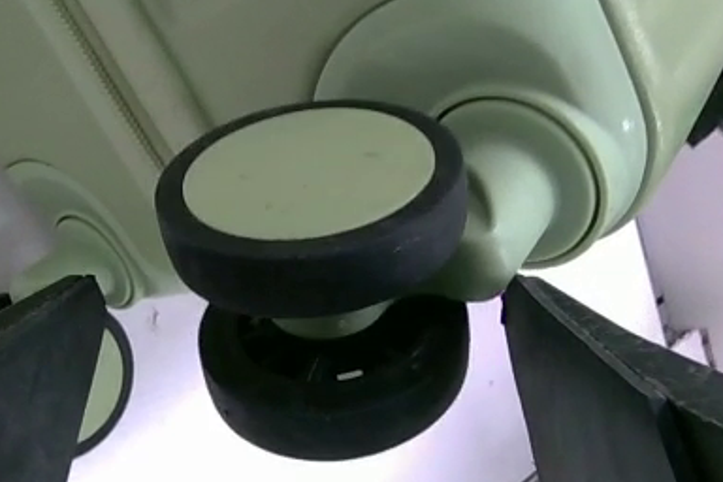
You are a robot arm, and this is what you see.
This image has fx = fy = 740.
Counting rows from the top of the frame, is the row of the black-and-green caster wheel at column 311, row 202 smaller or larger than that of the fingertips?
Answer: smaller
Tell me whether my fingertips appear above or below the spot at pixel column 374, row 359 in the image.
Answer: above
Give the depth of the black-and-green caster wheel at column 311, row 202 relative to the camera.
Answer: ~12.4 centimeters
